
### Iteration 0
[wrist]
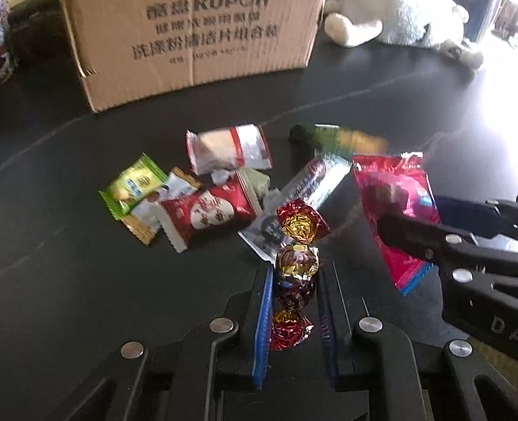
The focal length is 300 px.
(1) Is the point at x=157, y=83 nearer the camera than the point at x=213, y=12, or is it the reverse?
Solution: point at x=213, y=12
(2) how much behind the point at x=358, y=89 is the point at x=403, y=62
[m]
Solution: 0.05
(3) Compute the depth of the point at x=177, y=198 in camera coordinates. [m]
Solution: 0.18

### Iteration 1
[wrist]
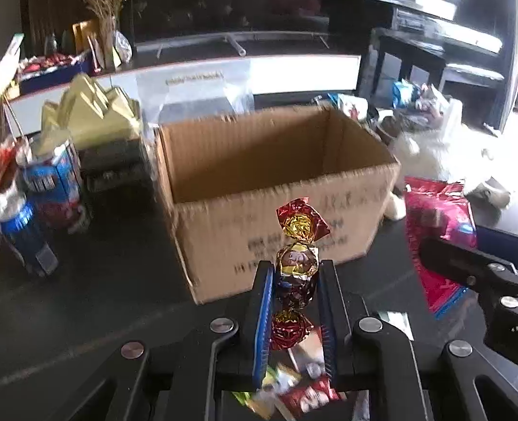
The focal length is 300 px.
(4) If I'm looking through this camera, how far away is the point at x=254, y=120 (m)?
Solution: 0.36

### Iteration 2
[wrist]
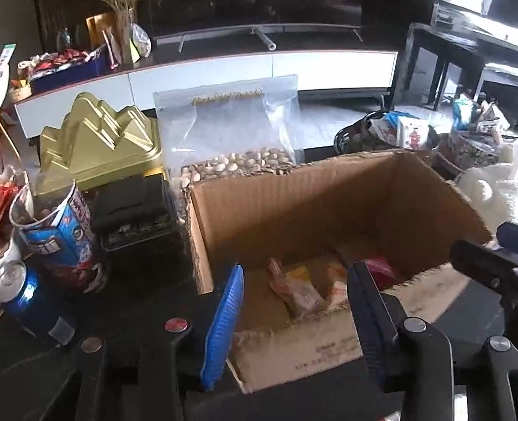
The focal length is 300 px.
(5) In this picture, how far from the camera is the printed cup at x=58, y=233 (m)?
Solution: 0.26
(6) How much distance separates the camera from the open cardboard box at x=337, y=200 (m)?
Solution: 0.31
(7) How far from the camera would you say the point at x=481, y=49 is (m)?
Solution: 1.19
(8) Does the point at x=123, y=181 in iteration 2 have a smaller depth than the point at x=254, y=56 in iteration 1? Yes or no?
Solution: Yes.

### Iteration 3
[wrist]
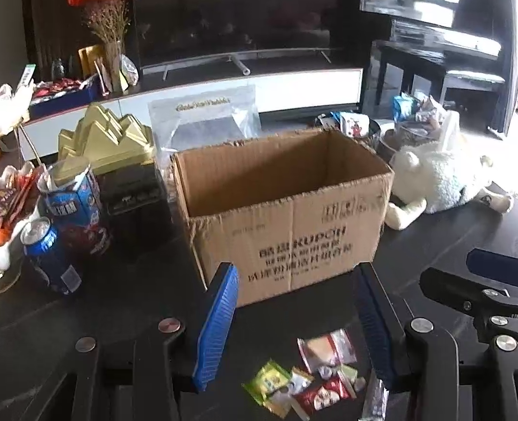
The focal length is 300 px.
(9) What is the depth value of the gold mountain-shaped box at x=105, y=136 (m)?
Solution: 0.46
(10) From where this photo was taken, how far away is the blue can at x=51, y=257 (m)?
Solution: 0.32
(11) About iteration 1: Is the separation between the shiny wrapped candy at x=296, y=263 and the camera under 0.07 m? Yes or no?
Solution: No.
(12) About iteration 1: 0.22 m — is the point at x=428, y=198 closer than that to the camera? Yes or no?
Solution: Yes.
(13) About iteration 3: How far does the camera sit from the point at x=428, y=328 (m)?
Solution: 0.07
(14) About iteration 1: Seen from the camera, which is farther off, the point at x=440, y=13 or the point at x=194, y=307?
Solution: point at x=440, y=13
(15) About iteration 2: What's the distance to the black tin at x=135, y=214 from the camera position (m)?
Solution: 0.33
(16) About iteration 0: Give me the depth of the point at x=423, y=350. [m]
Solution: 0.07
